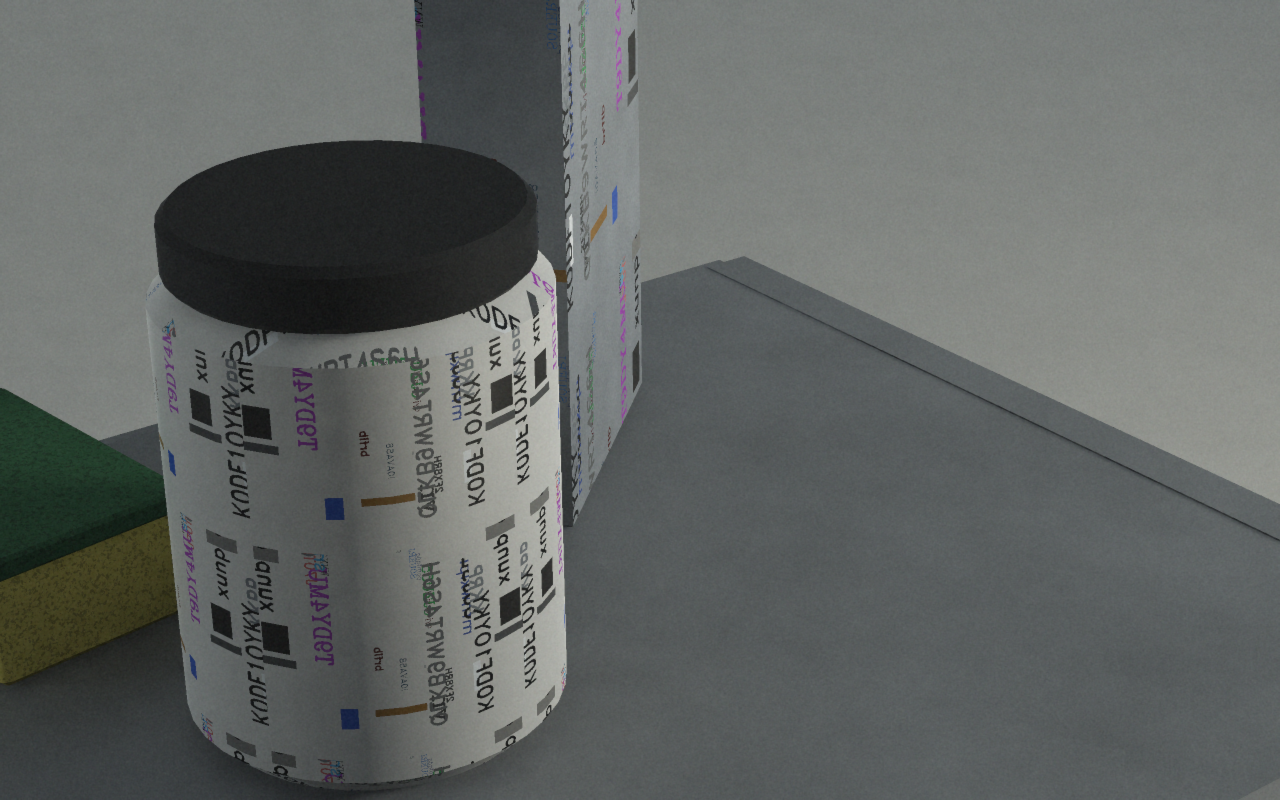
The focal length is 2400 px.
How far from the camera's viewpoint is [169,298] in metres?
0.510

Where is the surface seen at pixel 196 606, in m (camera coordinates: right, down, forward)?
(-0.098, 0.046, 0.530)

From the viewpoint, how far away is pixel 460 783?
1.768 feet

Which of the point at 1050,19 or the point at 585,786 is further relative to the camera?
the point at 1050,19

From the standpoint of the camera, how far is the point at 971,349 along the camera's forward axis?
1.497 metres

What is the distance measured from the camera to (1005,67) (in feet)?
6.649

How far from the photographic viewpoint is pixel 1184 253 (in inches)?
64.51

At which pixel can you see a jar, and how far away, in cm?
[361,459], 49.6 cm

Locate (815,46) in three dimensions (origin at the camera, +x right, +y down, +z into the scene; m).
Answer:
(0.152, -0.307, 2.088)

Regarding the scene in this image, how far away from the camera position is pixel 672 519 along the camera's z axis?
652mm

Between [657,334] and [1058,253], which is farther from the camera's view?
[1058,253]

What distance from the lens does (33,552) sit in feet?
1.869

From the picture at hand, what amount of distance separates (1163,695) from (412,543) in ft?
0.614

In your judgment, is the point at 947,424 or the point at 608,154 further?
the point at 947,424

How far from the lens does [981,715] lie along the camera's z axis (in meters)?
0.562

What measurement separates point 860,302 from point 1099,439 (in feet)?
2.878

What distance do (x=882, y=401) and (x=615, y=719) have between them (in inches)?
7.50

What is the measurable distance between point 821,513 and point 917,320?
0.897m
